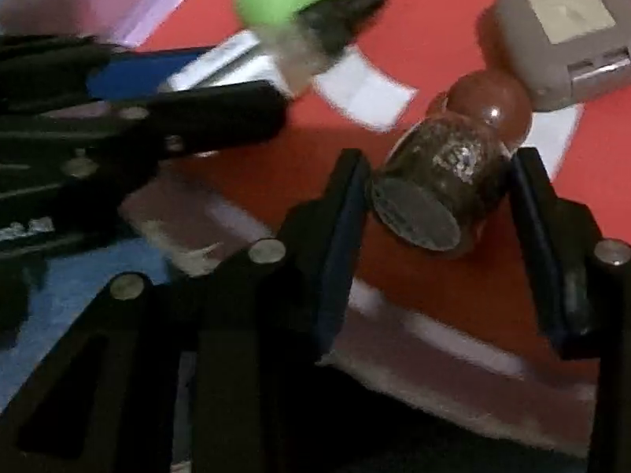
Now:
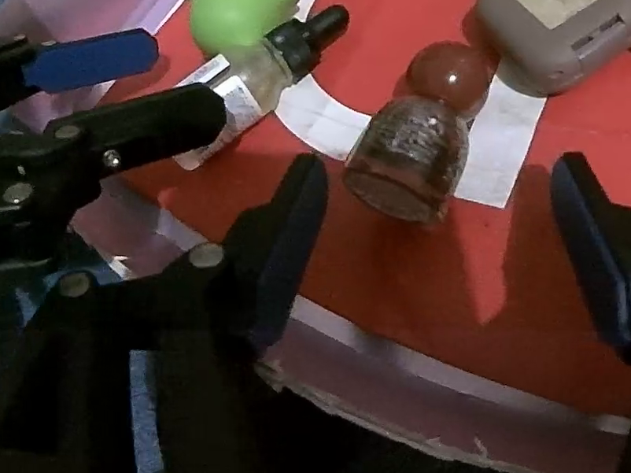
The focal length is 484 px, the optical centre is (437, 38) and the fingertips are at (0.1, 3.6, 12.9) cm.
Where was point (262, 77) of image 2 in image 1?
[293, 57]
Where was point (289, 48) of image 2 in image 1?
[327, 26]
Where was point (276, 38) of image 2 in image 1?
[312, 15]
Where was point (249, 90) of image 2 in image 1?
[279, 70]
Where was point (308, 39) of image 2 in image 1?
[344, 19]
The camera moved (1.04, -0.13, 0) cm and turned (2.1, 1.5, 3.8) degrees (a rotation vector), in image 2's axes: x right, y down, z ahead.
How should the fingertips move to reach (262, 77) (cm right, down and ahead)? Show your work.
Match in image 1: (293, 57)
Lens distortion: too large to triangulate
Depth by eye ≈ 16.0 cm
Right of the camera ≈ -6.1 cm
Down from the camera ≈ 1.3 cm
Offset = (right, down, depth) - fingertips = (-6.1, 1.3, 16.0) - (0.1, 3.6, 12.9) = (-6.2, -2.3, 3.1) cm
Between the fingers? no
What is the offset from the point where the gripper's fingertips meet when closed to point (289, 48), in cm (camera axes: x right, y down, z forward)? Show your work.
Match in image 1: (327, 26)
Lens distortion: too large to triangulate
Depth by eye ≈ 16.8 cm
Right of the camera ≈ -5.3 cm
Down from the camera ≈ 0.3 cm
Offset = (right, down, depth) - fingertips = (-5.3, 0.3, 16.8) - (0.1, 3.6, 12.9) = (-5.4, -3.3, 3.9) cm
Between the fingers? no
